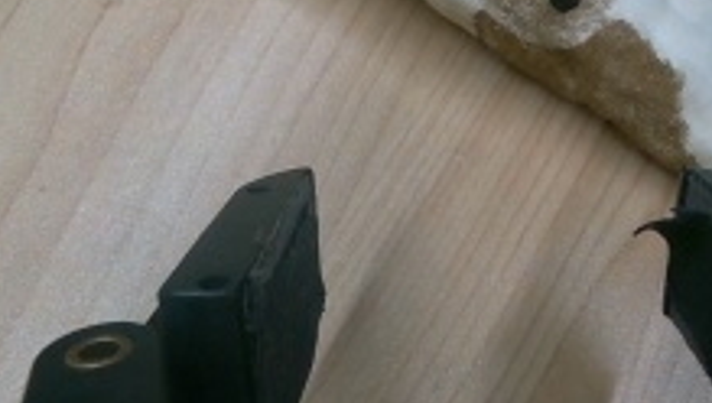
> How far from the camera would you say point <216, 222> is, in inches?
I'd estimate 3.5 inches.
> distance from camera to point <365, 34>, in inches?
Estimated at 5.6 inches.
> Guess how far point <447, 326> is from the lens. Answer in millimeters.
Depth: 117 millimeters.
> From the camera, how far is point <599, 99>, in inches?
Approximately 4.9 inches.
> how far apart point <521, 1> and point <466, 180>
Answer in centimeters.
I'd say 3.3 centimeters.
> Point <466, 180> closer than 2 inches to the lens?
no
